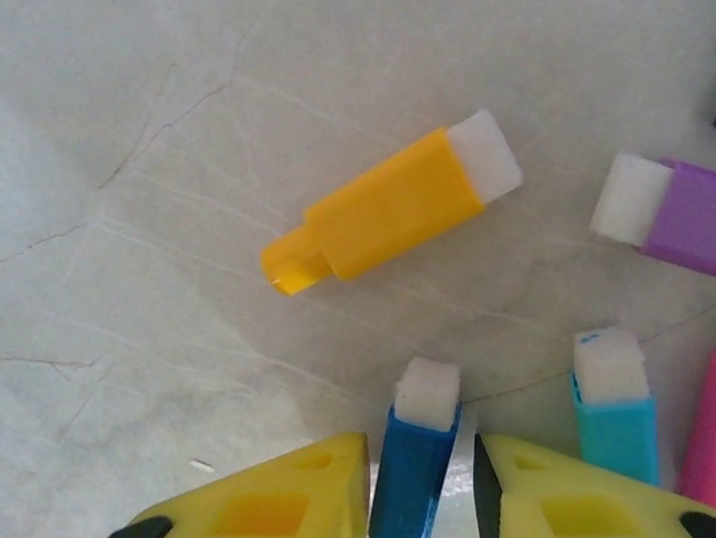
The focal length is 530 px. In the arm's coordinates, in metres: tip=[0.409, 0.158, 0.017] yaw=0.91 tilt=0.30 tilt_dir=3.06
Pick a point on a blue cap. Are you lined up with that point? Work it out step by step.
Blue cap: at (413, 468)
Spot straight below the gripper: (423, 460)
Offset right in the image ~ 0.000 m
Offset up in the image ~ 0.005 m
Image right, in the arm's axes = (cos(yaw), sin(yaw)) = (cos(0.91), sin(0.91)) = (0.614, 0.790)
Image up, in the arm's axes = (-sin(yaw), cos(yaw)) = (-0.790, 0.614)
Move = offset right * image right + offset up * image up = 0.000 * (0.614, 0.790) + 0.005 * (-0.790, 0.614) = (-0.004, 0.003) m
Target = tip + move = (0.409, 0.158) + (-0.004, 0.003) = (0.405, 0.161) m
Length of the move = sqrt((-0.004)**2 + 0.003**2) = 0.005 m
Lined up (within 0.02 m)? 0.005 < 0.02, so yes
